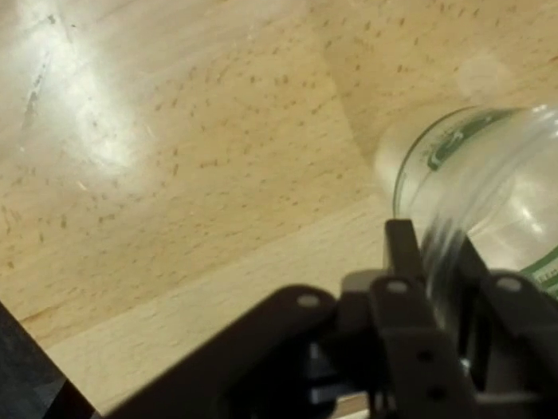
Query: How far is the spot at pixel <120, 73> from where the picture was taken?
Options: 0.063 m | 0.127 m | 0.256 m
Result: 0.256 m
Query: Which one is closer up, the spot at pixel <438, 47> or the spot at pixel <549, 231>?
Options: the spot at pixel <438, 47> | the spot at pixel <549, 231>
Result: the spot at pixel <438, 47>
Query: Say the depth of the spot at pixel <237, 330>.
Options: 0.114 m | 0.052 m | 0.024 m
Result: 0.114 m
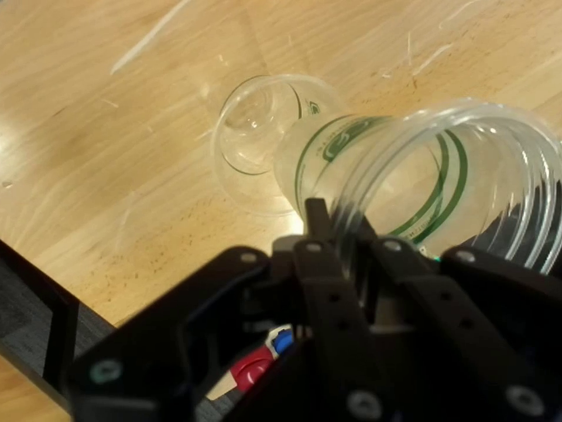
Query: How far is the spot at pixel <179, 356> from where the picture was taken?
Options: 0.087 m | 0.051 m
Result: 0.087 m
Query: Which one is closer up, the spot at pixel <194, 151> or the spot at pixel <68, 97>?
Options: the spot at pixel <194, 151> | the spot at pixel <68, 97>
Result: the spot at pixel <68, 97>
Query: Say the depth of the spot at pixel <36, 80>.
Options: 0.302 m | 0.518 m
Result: 0.302 m
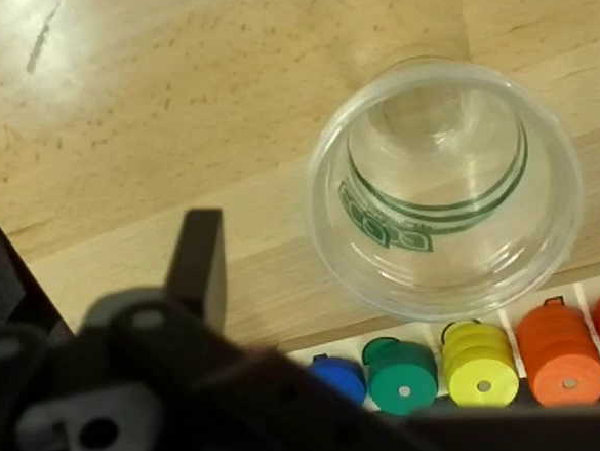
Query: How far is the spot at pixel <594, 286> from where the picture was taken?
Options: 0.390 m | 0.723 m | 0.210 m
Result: 0.390 m
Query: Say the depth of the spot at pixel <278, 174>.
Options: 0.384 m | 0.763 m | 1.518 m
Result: 0.384 m
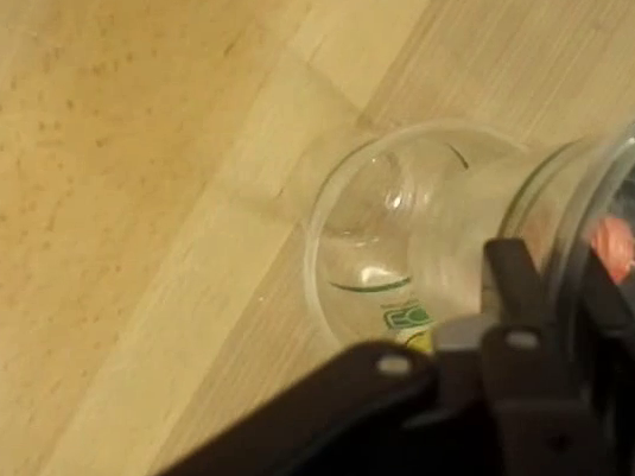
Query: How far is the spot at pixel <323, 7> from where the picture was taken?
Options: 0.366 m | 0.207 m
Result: 0.366 m
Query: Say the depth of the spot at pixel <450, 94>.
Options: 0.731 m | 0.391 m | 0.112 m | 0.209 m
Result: 0.391 m
